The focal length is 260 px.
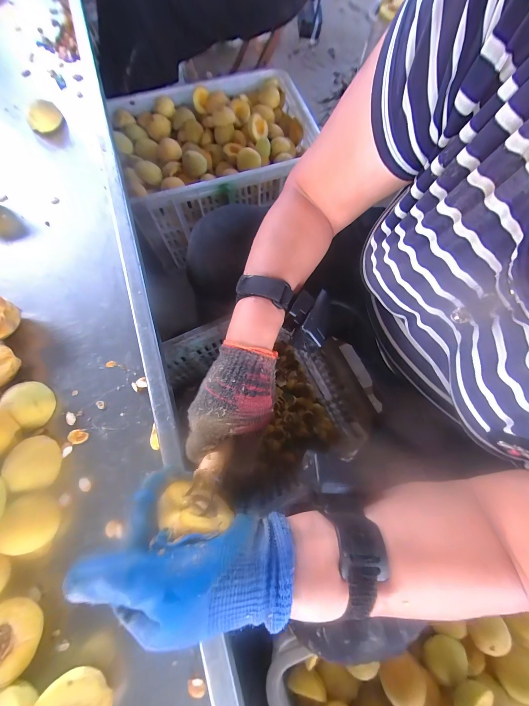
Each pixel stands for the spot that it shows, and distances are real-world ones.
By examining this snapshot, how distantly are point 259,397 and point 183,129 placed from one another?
0.79m

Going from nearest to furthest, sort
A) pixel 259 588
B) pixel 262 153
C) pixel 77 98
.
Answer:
pixel 259 588, pixel 77 98, pixel 262 153

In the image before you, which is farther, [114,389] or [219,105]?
[219,105]

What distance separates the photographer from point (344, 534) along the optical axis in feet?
0.62

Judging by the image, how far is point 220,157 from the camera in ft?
2.26

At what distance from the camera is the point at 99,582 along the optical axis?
0.16 meters

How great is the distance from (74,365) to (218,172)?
0.61 meters

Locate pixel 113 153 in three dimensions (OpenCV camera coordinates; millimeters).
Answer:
(-225, -298, 386)

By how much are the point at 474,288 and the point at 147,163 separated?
730 mm

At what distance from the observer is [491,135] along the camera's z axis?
150mm

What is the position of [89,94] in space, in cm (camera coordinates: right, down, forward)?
(-33.5, -49.2, 49.4)

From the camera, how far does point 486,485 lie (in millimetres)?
227

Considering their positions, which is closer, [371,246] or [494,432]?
[494,432]

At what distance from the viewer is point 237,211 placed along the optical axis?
1.129 ft

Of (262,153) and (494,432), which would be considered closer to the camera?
(494,432)

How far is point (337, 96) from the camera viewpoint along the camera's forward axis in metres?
1.07

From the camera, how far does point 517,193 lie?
0.511 feet

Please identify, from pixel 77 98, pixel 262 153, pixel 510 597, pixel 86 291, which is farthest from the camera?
pixel 262 153

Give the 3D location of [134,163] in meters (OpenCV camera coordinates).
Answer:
(-0.312, -0.455, 0.621)

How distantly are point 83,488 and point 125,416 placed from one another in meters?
0.09

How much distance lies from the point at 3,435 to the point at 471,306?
19.50 inches

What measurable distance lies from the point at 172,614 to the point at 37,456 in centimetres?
25.6

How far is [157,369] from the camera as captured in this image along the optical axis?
293 mm
